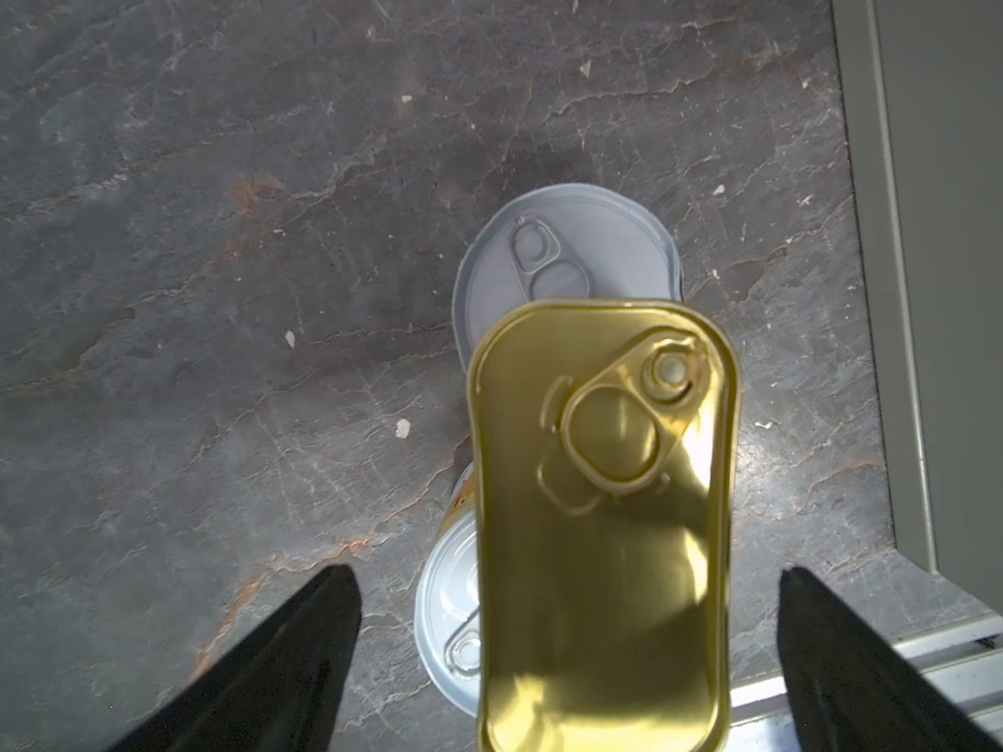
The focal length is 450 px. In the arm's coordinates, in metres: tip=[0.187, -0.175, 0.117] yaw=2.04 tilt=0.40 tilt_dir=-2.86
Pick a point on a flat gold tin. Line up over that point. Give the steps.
Flat gold tin: pixel (601, 543)
Spot straight below the gripper: (557, 598)
Gap right in the picture: about 0.008 m
Gap up in the picture: about 0.012 m
Picture right, in the arm's axes = (cos(yaw), sin(yaw)) = (cos(2.04), sin(2.04)) = (-0.452, 0.892)
Picture up, in the arm's axes = (-sin(yaw), cos(yaw)) = (-0.892, -0.452)
Move = gap right * picture right + gap up * picture up = 0.008 * (-0.452, 0.892) + 0.012 * (-0.892, -0.452) = (-0.014, 0.002) m
Goal = tip + move = (0.187, -0.175) + (-0.014, 0.002) = (0.173, -0.173) m
Distance to move = sqrt((-0.014)^2 + 0.002^2) = 0.014 m
Lined up to begin with (within 0.02 m)? 0.014 < 0.02, so yes
